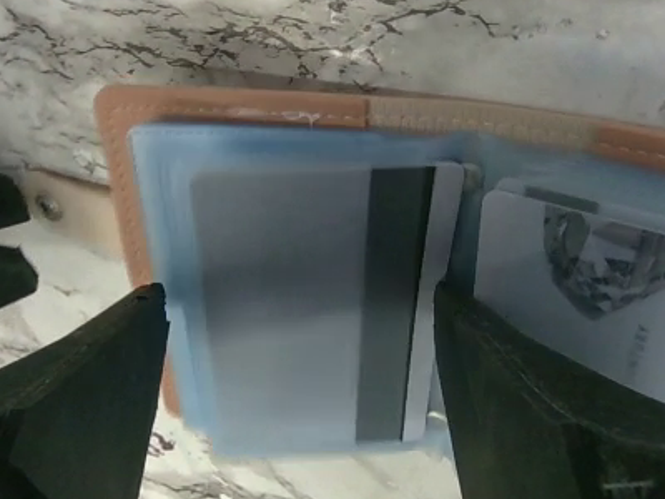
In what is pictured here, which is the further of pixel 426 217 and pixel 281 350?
pixel 281 350

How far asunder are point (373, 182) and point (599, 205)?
42mm

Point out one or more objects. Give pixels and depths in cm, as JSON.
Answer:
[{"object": "striped credit card", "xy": [271, 261], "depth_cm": 14.4}]

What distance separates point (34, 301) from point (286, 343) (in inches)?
4.96

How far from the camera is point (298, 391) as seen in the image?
0.167 metres

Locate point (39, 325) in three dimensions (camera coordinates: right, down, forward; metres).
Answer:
(-0.110, 0.028, 0.244)

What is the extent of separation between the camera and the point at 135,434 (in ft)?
0.410

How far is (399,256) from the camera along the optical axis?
138mm

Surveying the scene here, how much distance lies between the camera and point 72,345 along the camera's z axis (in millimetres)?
107

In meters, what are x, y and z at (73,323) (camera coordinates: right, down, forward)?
(-0.092, 0.026, 0.233)

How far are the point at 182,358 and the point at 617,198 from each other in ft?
0.364

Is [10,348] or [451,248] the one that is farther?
[10,348]

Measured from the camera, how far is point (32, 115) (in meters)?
0.181

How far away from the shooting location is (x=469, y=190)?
12.6cm

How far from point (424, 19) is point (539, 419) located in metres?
0.076

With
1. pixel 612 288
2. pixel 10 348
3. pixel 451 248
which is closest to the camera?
pixel 612 288

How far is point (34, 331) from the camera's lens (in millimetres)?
249

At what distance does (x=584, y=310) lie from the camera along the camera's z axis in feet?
0.390
